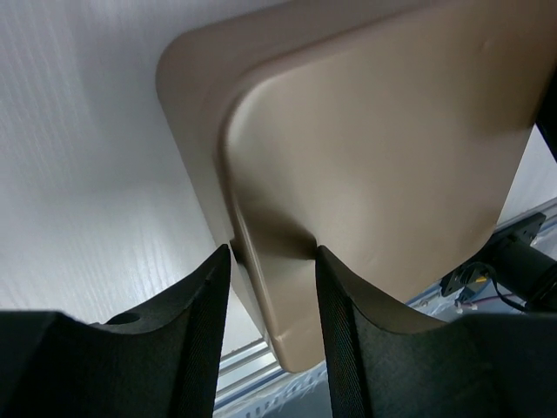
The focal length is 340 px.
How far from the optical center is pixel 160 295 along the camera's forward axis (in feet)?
0.301

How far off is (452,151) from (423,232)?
0.151 feet

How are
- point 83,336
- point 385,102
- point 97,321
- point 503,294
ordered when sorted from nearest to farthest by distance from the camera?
1. point 83,336
2. point 385,102
3. point 97,321
4. point 503,294

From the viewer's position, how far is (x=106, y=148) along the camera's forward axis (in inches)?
5.59

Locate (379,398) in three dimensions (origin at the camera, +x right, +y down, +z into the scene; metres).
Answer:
(0.018, 0.035, 0.063)

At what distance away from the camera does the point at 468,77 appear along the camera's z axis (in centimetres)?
13.7

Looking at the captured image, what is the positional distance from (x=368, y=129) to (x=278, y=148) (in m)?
0.037

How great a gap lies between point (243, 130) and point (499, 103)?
0.437 feet

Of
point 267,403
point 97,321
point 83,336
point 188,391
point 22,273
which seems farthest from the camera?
point 267,403

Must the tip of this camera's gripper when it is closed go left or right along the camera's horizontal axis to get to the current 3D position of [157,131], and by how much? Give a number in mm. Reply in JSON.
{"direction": "left", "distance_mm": 50}

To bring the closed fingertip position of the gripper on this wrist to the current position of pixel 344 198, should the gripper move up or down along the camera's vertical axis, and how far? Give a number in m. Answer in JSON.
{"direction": "up", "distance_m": 0.023}

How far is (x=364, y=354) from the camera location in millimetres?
64

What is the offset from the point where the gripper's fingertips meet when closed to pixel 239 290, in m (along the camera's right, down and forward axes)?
(-0.017, 0.023, 0.029)

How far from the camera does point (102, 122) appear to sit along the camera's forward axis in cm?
13.6

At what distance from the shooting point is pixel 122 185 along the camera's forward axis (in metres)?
0.154

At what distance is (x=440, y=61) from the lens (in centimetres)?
12.3

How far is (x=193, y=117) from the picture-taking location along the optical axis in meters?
0.109

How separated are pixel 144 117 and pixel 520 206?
471 mm

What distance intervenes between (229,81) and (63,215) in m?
0.104

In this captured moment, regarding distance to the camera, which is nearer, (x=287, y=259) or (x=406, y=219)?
(x=287, y=259)

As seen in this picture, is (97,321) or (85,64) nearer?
(85,64)

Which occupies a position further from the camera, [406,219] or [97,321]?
[97,321]

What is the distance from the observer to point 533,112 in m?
0.181

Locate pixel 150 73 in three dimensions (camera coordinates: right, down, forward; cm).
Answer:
(-5.1, -5.5, 13.6)

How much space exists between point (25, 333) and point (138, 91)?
0.408 feet

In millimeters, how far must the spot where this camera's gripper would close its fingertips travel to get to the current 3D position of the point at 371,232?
46

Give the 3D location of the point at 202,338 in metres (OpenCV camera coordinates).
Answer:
(-0.019, 0.032, 0.084)
